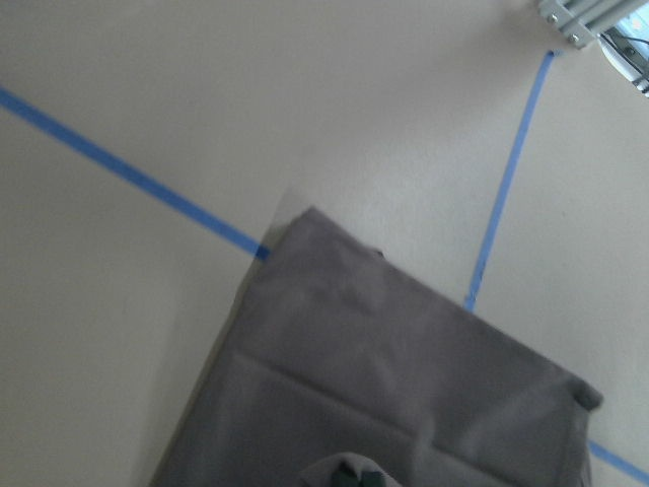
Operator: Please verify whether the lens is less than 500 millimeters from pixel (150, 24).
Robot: yep
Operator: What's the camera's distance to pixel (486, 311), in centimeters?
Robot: 39.8 centimeters
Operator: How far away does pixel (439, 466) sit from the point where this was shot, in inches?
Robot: 13.8 inches
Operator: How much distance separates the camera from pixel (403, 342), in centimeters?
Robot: 36.0 centimeters
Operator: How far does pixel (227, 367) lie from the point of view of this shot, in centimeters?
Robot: 30.4 centimeters
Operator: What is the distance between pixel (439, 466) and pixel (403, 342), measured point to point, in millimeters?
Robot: 95 millimeters
